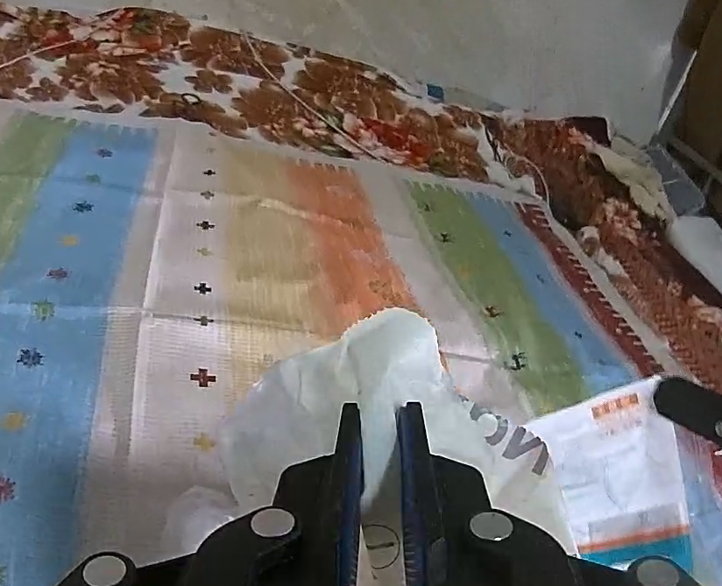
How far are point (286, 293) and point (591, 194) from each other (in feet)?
2.621

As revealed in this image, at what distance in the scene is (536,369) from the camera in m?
0.569

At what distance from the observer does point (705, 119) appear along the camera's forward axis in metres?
1.095

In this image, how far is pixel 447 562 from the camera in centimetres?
7.5

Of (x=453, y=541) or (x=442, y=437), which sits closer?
(x=453, y=541)

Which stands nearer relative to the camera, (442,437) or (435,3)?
(442,437)

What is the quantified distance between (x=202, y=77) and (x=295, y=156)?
0.921ft

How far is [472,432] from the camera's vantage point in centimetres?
13.6

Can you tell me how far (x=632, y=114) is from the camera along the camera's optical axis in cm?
123.9

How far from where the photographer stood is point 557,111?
1.218 m

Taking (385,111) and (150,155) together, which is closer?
(150,155)

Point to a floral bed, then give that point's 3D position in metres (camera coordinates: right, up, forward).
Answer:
[215, 65], at (-0.282, 0.435, 0.941)

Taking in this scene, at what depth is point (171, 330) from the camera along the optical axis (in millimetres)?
440

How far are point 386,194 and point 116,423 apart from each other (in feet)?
1.827

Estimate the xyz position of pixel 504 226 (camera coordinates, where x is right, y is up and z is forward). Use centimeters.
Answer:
(23.2, 10.8, 84.9)

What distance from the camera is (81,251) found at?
0.481 m

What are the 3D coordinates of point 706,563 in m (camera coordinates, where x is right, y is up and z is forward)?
(0.328, -0.260, 0.389)

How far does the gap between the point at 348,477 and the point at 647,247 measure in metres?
1.080
